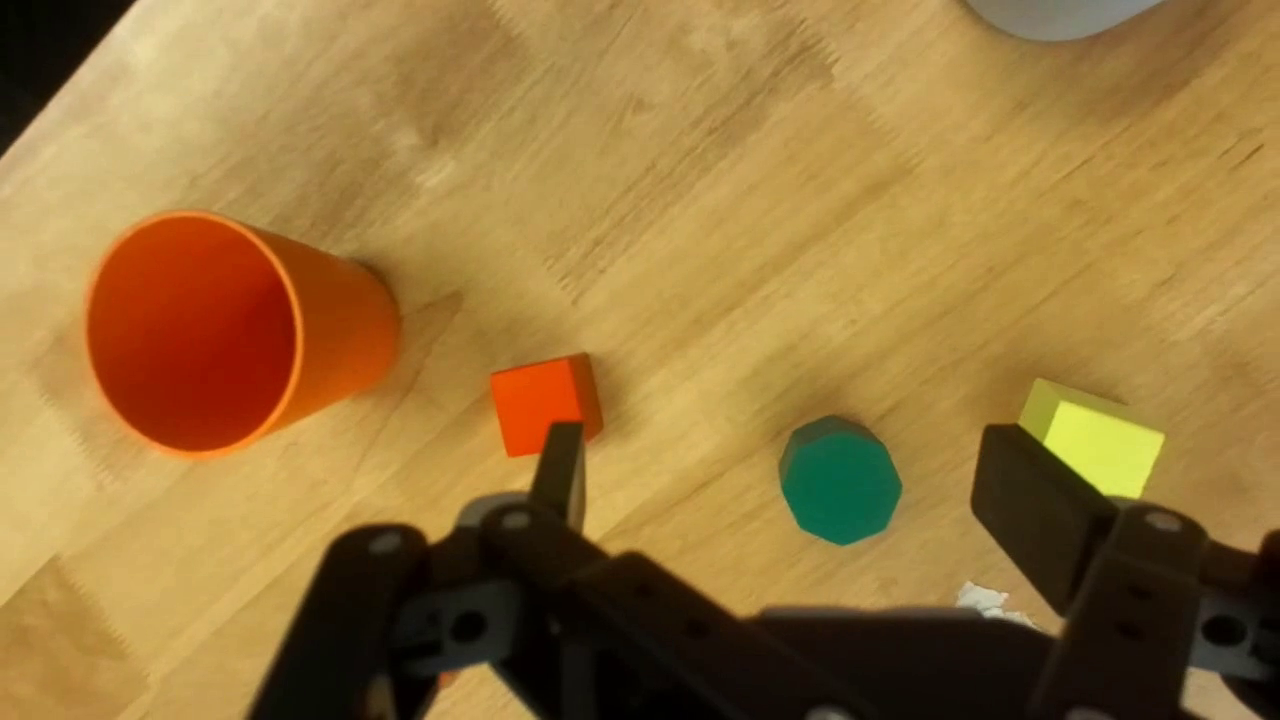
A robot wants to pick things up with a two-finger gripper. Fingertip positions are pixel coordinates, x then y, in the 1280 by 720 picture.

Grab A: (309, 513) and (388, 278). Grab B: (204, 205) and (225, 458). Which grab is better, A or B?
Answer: B

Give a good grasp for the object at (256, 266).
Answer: [[242, 201], [267, 458]]

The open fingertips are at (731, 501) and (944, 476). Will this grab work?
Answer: Yes

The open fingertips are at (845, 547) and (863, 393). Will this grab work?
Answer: Yes

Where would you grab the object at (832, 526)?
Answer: [[758, 495], [910, 440]]

